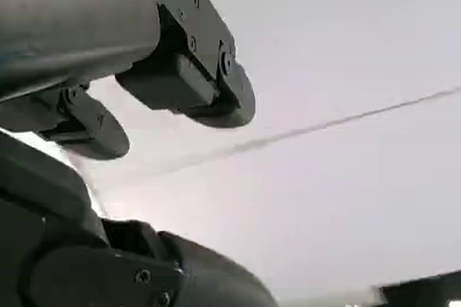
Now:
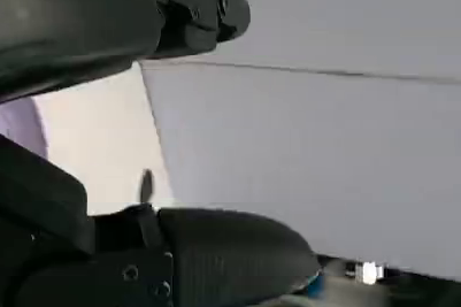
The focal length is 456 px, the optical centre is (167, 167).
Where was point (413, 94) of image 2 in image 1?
[303, 144]
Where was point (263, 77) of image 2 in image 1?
[194, 164]
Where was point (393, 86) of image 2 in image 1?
[287, 143]
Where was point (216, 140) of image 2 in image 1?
[174, 227]
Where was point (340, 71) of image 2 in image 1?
[247, 143]
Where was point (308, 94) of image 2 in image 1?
[231, 167]
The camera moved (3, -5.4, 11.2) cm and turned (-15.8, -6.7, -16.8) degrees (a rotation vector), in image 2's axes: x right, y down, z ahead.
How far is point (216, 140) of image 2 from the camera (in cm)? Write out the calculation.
Match in image 1: (174, 227)
Lens distortion: small
Without the rotation = (174, 227) rotated by (15.8, 6.7, 16.8) degrees = (228, 109)
Parallax in y = 109 − 140 = -31 px
Pixels from centre = 109 − 167 = -58 px
Depth = (focal length × move down − pixels from centre × move ahead) / parallax = (456 × (-5.4) − (-58) × 11.2) / (-31) = (-2462.4 − (-649.6)) / (-31) = -1812.8 / (-31) = 58.5 cm
